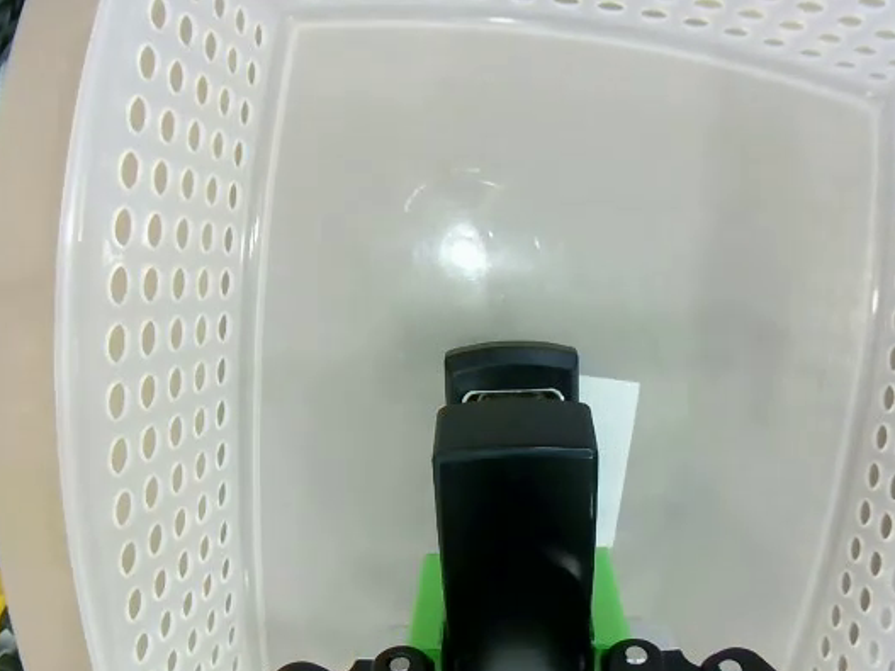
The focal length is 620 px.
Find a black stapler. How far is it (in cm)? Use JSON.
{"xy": [512, 559], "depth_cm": 10.5}
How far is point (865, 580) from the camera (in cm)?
16.3
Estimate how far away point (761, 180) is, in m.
0.159
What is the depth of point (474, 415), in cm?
10.4
